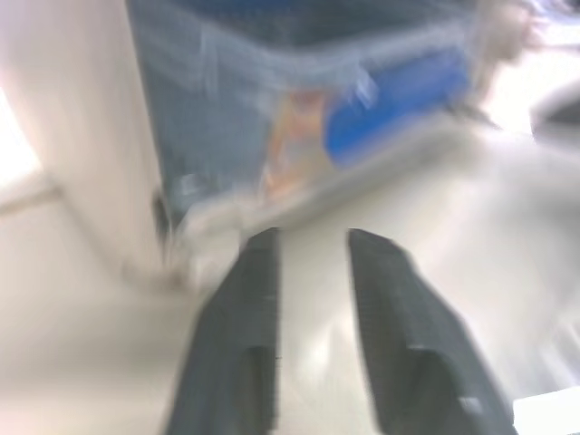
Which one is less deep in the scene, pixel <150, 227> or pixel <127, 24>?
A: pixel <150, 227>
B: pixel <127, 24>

B

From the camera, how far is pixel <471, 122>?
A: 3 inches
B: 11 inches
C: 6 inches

B

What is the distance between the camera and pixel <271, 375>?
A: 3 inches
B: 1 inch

A

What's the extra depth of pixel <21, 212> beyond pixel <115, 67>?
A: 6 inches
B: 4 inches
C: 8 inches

B

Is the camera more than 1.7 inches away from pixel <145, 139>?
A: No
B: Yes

B

